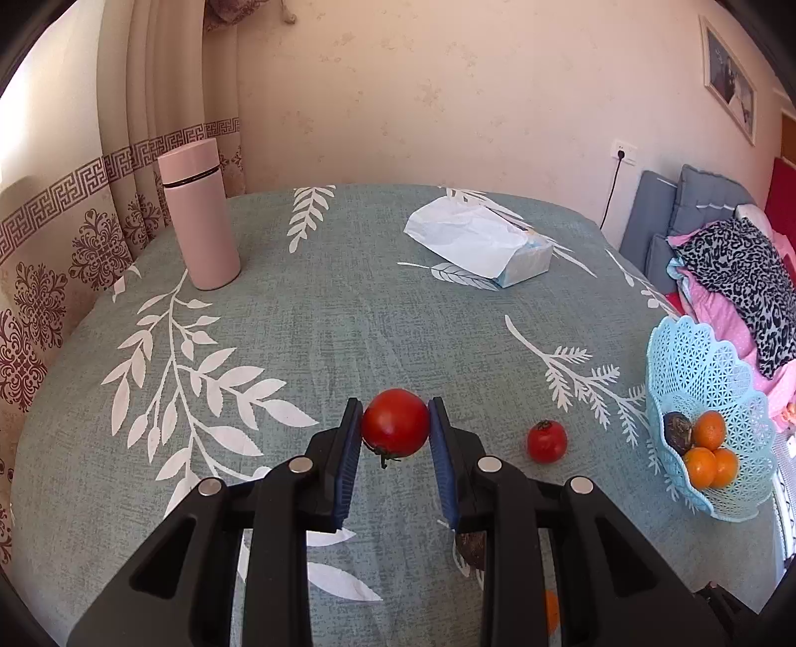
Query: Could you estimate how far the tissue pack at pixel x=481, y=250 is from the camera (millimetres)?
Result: about 294 millimetres
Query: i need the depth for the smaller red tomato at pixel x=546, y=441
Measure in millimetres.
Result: about 169 millimetres
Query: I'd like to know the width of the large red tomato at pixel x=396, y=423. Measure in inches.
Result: about 1.2 inches
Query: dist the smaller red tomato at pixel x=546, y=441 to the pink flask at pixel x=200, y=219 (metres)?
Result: about 0.351 metres
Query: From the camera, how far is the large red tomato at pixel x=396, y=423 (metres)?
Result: about 0.117 metres
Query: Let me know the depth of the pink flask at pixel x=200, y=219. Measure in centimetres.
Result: about 24.7 centimetres
